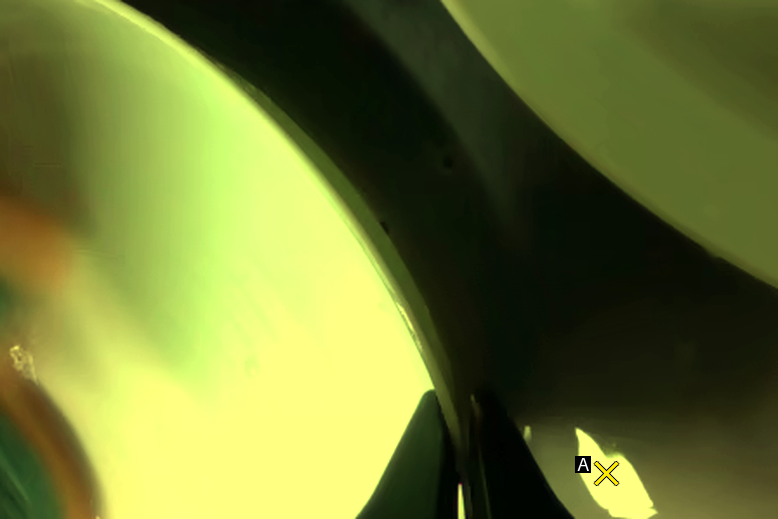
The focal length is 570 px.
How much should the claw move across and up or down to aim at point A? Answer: right 0.028 m and down 0.008 m
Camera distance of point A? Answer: 0.097 m
